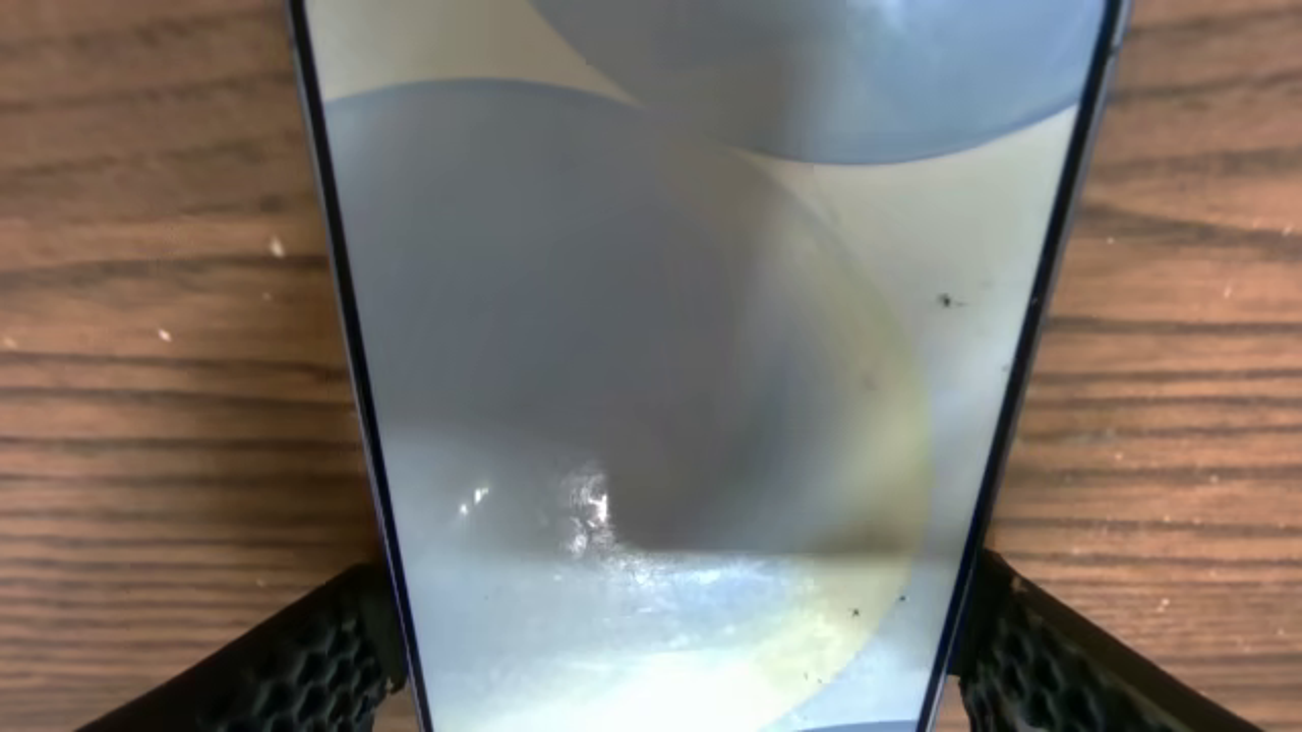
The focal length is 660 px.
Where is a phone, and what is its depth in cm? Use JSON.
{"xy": [698, 210], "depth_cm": 6.8}
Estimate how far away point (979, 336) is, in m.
0.07
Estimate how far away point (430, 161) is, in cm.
6.7
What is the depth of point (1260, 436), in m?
0.08
